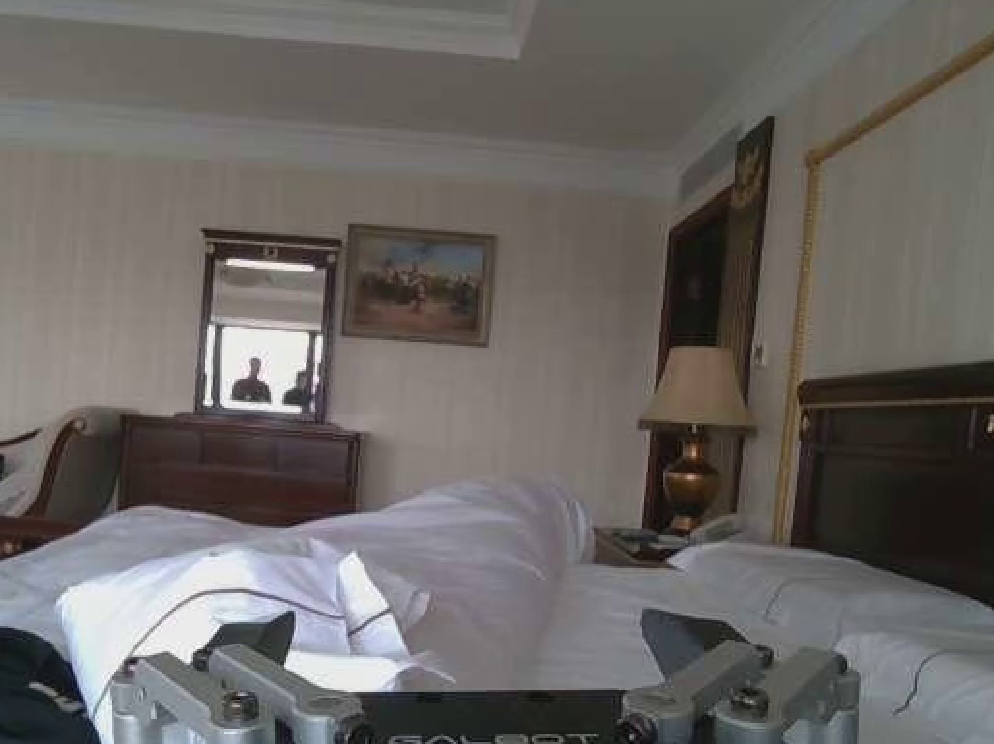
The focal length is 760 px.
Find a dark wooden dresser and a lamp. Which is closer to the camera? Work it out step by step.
Dark wooden dresser: at (246, 470), depth ≈ 368.9 cm
Lamp: at (699, 397), depth ≈ 279.0 cm
Depths: 279.0 < 368.9
Closer: lamp
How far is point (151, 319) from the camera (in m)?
4.134
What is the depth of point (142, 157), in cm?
409.9
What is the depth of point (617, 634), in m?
1.527
